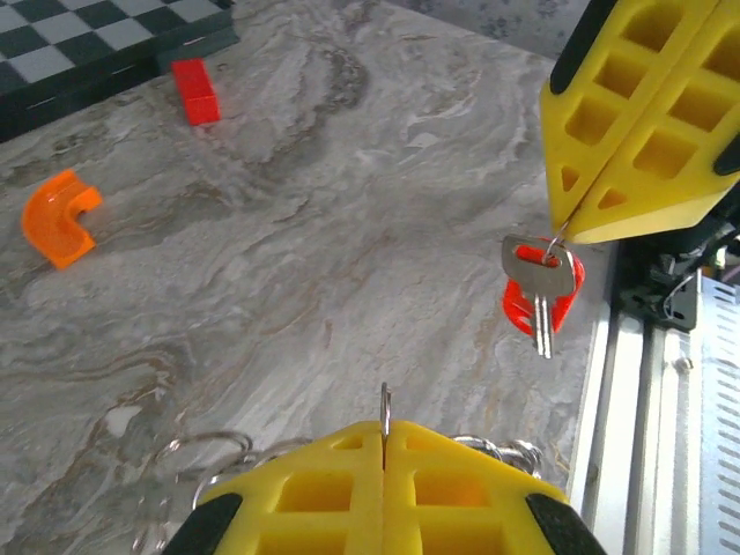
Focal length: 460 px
What's the range from the camera to point (x=584, y=407) (mm)?
339

Which of these is closer to the viewer: point (x=278, y=505) or point (x=637, y=454)?
point (x=278, y=505)

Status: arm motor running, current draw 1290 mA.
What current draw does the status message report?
1290 mA

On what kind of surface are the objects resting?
A grey marble-patterned tabletop

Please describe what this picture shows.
Two yellow robotic grippers are seen above a marbled grey surface, one of them holding a ring with a silver key and a red tag, with a few small coloured objects lying nearby.

From this vantage point, how far off is the keys at (x=541, y=289) (mm)?
143

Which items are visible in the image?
Yellow grippers, key, red tag, metal rings, orange curved piece, red block, checkered board

So how far away from us is point (x=171, y=160) in this picture (mm)?
413

